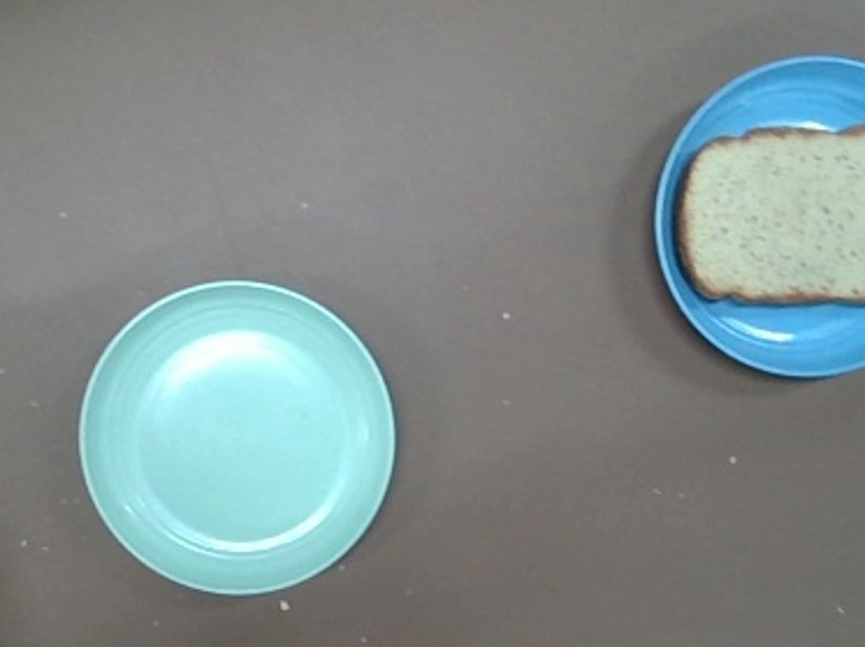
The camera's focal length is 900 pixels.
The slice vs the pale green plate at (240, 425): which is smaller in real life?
slice

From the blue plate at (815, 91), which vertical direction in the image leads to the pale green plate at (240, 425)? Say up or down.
down

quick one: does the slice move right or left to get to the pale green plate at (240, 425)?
left

